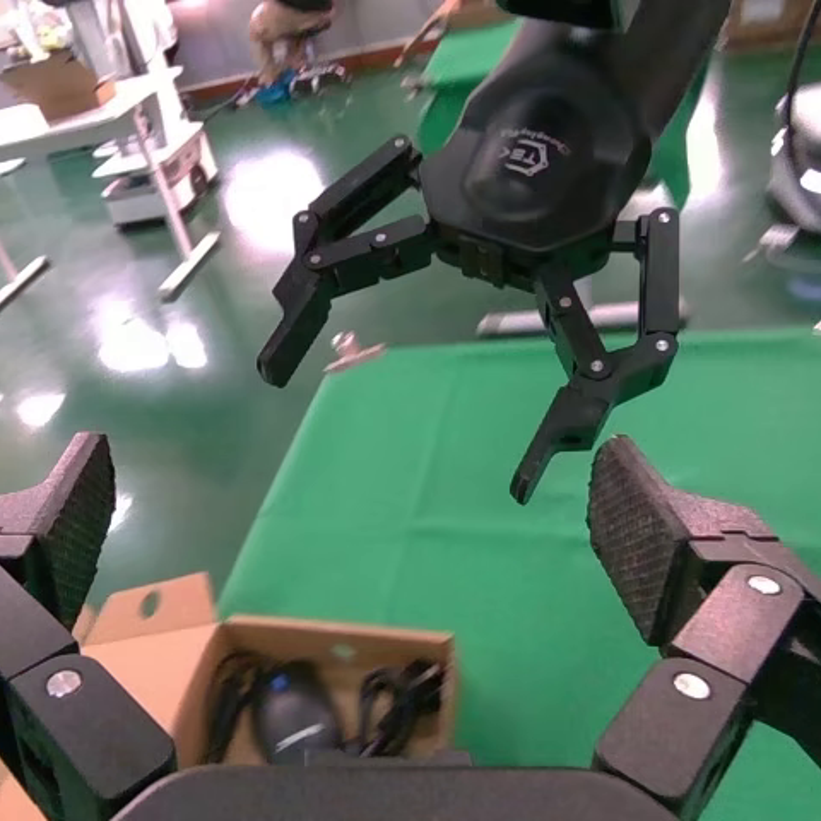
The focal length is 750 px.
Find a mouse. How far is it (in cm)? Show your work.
Pixel: (296, 722)
Endpoints: (254, 727), (329, 699)
Span in pixels = sqrt((329 - 254)^2 + (727 - 699)^2) = 80 px
Real span ≈ 5.6 cm
Depth = focal length * real span / span in pixels = 750 * 5.6 / 80 = 52.5 cm
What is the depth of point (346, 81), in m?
4.76
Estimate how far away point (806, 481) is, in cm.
58.5
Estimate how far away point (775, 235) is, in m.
2.10
